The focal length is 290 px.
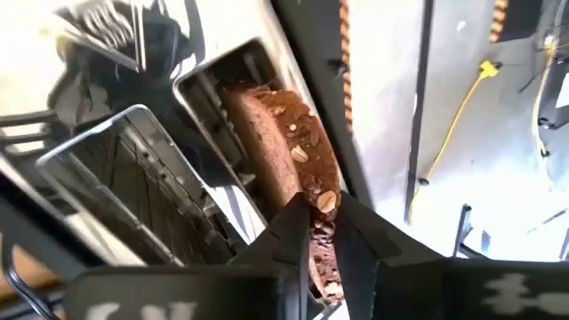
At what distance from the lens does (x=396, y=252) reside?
2.43 inches

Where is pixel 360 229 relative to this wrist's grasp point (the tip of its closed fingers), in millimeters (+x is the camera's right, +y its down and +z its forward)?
(9, 0, -36)

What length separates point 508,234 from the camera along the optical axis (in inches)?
102.70

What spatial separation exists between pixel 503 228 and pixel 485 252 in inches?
10.66

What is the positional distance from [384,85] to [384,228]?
1520 mm

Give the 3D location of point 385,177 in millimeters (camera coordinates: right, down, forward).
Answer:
(592, 117, 1674)

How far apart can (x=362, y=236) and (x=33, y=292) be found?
0.303 metres

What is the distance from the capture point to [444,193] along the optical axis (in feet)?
6.530

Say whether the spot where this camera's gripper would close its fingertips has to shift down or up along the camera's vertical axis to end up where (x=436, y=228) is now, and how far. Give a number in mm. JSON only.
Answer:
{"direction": "down", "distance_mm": 492}

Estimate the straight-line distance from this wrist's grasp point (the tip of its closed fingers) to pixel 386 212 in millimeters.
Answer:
1813

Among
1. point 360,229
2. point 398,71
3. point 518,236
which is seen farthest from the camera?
point 518,236

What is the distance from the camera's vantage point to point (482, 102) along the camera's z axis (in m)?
1.871

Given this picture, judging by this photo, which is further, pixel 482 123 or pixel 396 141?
pixel 482 123

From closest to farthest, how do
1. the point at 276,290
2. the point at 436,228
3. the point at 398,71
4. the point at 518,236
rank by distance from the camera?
the point at 276,290 < the point at 398,71 < the point at 436,228 < the point at 518,236

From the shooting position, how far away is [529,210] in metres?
2.657

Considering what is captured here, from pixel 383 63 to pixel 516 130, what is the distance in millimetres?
1479

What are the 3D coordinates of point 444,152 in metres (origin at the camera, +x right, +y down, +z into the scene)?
(1.041, -0.029, 1.854)

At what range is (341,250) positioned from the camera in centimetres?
8.7

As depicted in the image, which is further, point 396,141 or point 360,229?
point 396,141

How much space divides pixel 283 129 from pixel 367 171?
1.568 m

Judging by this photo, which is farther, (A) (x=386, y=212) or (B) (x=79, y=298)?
(A) (x=386, y=212)

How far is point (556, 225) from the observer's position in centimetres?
301.3

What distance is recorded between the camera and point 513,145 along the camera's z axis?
2196 millimetres

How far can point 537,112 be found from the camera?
220.5cm

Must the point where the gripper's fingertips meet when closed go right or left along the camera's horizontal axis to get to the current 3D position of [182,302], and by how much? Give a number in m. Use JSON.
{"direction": "left", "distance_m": 0.023}

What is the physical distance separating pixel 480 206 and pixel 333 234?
105.23 inches

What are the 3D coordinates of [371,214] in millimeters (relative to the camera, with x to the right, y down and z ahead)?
(25, 16, 83)
